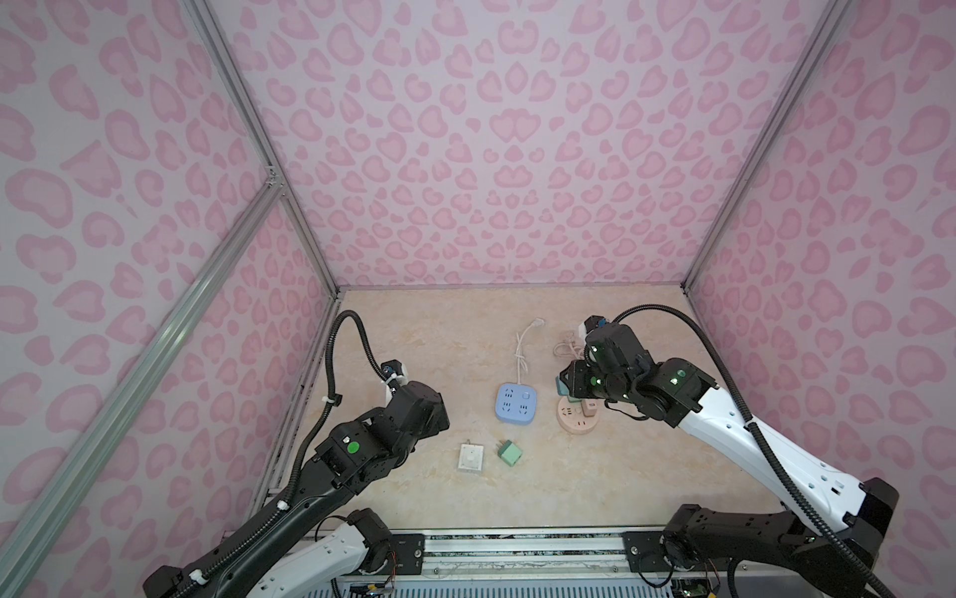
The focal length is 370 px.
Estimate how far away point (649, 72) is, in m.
0.81
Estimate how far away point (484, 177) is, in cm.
98.2
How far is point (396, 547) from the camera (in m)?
0.75
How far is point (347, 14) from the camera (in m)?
0.73
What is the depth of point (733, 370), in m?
1.06
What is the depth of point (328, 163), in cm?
94.9
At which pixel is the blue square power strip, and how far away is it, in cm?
(517, 403), 93.5 cm
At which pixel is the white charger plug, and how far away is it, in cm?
(470, 455), 85.3 cm
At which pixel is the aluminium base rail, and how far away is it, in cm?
(542, 557), 75.9 cm
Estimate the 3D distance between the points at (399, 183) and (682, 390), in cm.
83.8
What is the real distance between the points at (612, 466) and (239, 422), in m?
0.85
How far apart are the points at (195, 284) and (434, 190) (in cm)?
58.0
